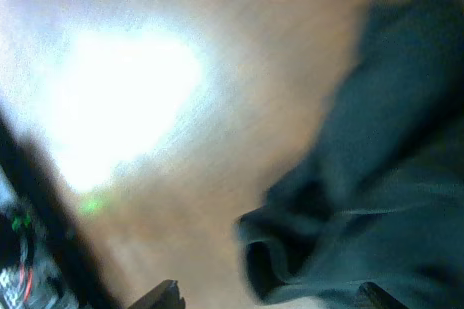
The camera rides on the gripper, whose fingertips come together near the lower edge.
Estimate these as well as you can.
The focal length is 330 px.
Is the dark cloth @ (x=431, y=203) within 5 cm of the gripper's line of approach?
no
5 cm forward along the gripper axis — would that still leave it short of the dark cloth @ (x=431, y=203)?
yes
